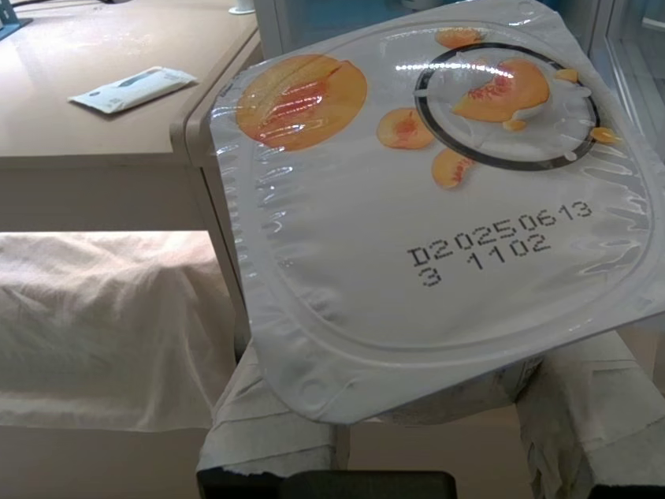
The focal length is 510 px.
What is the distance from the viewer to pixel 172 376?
0.85 meters

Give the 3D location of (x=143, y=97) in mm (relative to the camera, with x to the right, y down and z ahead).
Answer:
(-217, -175, 614)

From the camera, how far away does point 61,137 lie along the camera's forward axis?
1.868 feet

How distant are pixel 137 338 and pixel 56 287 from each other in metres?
0.16

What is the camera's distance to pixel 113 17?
93.3 cm

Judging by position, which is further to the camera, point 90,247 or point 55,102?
point 90,247

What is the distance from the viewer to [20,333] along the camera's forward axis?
90.8cm

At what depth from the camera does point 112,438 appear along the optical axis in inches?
36.03

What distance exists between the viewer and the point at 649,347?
678 mm

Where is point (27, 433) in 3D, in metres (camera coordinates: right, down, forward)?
(-0.530, 0.324, 0.939)

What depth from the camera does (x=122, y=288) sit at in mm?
848

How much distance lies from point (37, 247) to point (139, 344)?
0.849 ft

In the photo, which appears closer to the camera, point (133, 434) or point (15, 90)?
point (15, 90)

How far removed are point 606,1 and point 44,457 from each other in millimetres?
1144

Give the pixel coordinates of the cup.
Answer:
(443, 208)

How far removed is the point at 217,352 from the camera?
0.85 meters

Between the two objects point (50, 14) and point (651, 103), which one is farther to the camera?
point (50, 14)

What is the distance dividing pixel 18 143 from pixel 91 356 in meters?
0.44
